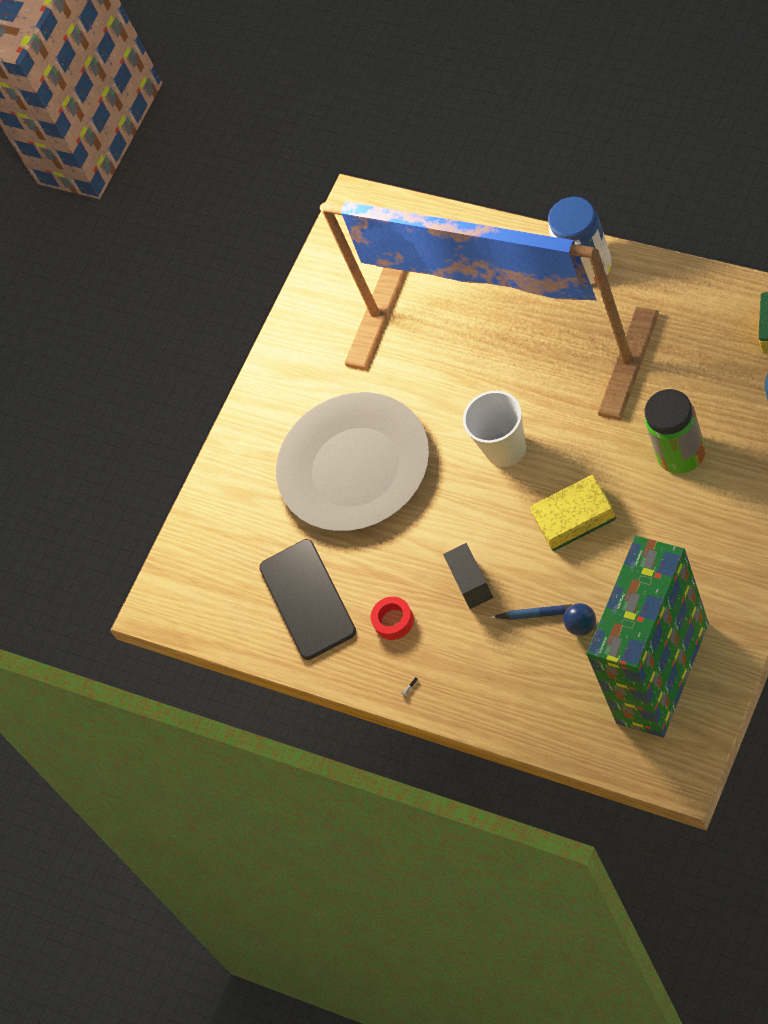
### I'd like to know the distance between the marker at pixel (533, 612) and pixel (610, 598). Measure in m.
0.24m

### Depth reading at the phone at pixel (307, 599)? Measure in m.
3.20m

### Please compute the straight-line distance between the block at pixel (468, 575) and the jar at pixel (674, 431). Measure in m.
0.30m

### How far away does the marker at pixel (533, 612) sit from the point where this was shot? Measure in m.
3.11m

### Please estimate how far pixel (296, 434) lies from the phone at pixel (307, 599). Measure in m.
0.24m

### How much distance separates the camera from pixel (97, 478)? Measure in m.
4.40m

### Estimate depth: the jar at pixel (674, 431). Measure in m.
3.07m

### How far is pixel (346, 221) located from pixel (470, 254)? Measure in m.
0.16m

